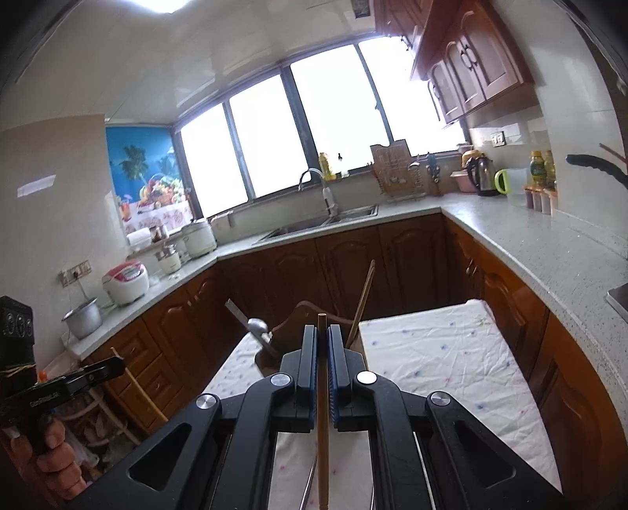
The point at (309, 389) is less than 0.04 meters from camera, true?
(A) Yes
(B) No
B
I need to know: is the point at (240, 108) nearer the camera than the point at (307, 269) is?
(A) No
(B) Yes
A
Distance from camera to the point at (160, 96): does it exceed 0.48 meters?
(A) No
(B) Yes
B
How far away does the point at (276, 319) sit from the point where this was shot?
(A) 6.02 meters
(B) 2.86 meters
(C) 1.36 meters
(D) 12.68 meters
C
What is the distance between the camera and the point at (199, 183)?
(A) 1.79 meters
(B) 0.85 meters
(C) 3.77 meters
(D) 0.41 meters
A
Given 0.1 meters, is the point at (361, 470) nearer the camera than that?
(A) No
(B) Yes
A
